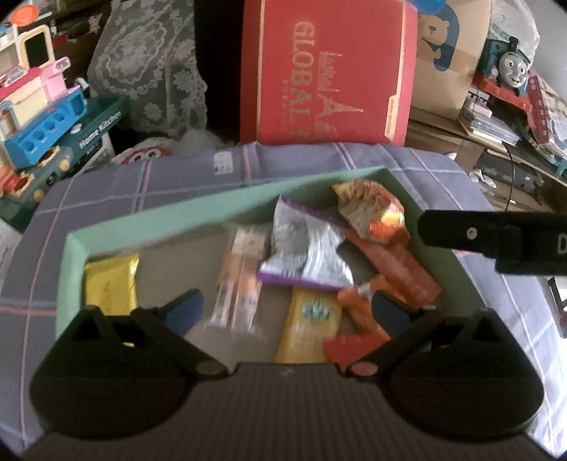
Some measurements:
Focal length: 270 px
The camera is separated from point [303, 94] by 443 millimeters.
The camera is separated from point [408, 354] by 65 millimeters.
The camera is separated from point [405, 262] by 262 millimeters.
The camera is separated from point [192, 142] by 713 millimeters.
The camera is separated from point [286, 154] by 395 millimeters.
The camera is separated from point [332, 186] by 273 millimeters.
